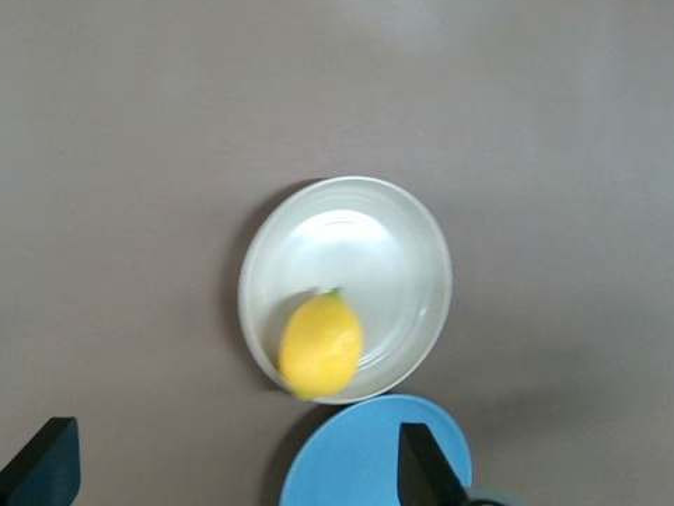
Checking: how far is the lemon from my camera right now? Reply in plain English.
About 17.1 inches.
check: width of the lemon < 4 inches? (Y/N)
Y
